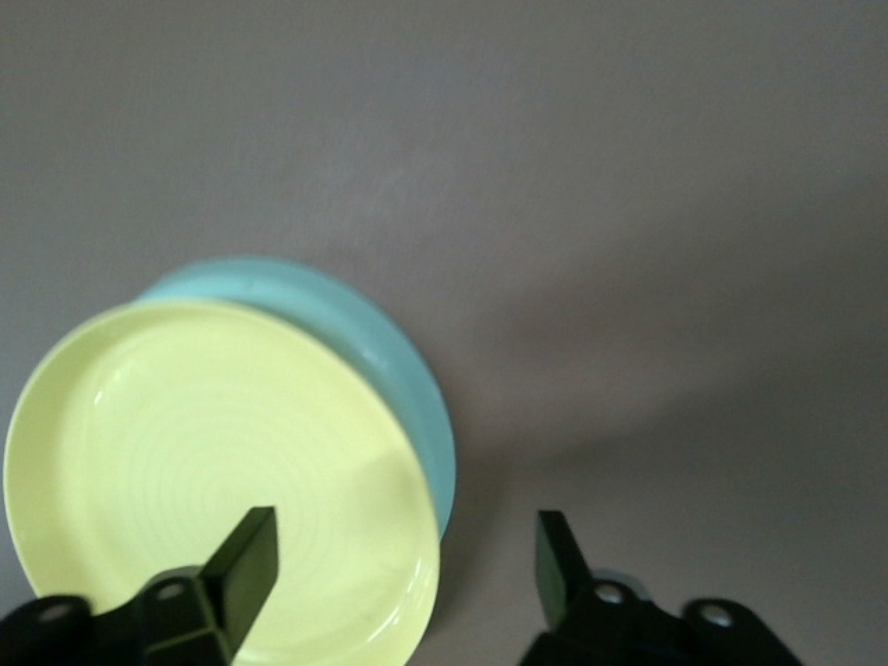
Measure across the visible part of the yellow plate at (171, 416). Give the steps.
Physical size ~ 18.8 cm
Edges: (17, 408), (438, 554)
Size in pixels = sqrt((438 - 17)**2 + (554 - 408)**2) = 446 px
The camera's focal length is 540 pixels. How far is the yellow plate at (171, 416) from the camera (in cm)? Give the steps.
Distance = focal length * physical size / size in pixels = 540 * 18.8 / 446 = 22.8 cm
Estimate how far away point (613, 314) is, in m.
0.211
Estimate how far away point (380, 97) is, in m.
0.215
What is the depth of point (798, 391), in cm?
20.3
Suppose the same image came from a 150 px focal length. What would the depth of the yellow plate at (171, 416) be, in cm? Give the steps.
Distance = focal length * physical size / size in pixels = 150 * 18.8 / 446 = 6.3 cm
